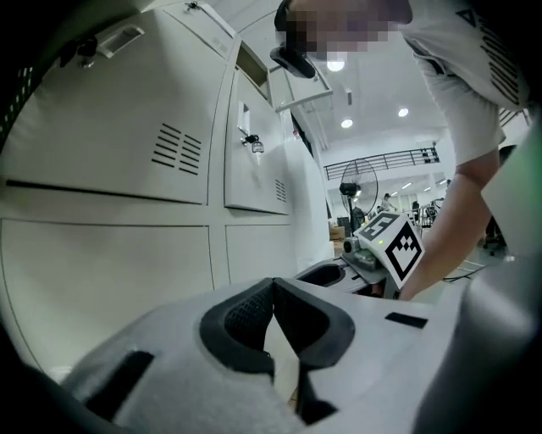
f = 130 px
point-to-point distance the surface at (x=303, y=276)–the surface at (x=221, y=189) = 194 mm
the surface at (x=316, y=231)–the surface at (x=252, y=164) distance = 363 mm
the surface at (x=221, y=189) compared to the surface at (x=252, y=164), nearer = The surface at (x=221, y=189)
d(the surface at (x=360, y=144), the surface at (x=359, y=130)) = 663 mm
range to the surface at (x=360, y=144) = 4752 mm
range to the surface at (x=303, y=276) = 186 mm
the surface at (x=359, y=130) vs the surface at (x=316, y=231) closest = The surface at (x=316, y=231)
